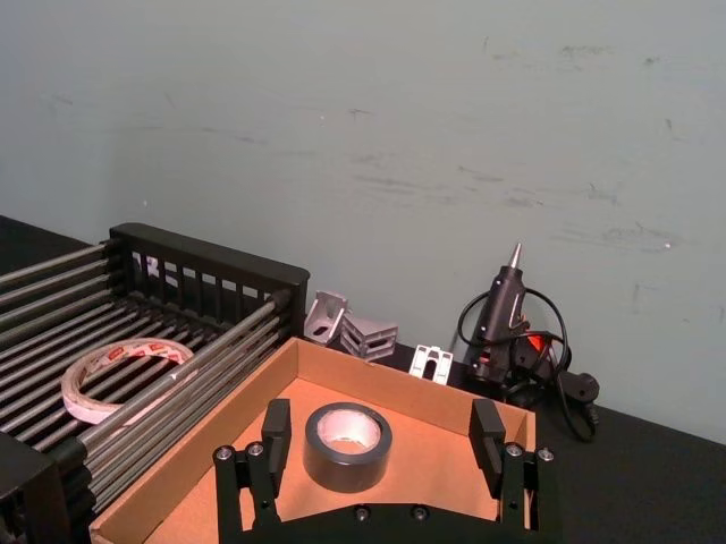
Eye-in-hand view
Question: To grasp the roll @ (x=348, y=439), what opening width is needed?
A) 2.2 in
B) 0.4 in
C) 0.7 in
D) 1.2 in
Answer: A)

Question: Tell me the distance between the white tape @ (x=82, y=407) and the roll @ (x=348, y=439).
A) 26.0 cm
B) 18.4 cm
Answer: B)

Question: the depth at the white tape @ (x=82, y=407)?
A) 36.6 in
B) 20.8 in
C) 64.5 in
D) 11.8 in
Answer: D)

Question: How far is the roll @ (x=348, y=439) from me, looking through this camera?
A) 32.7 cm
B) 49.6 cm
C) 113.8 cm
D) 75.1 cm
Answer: A)

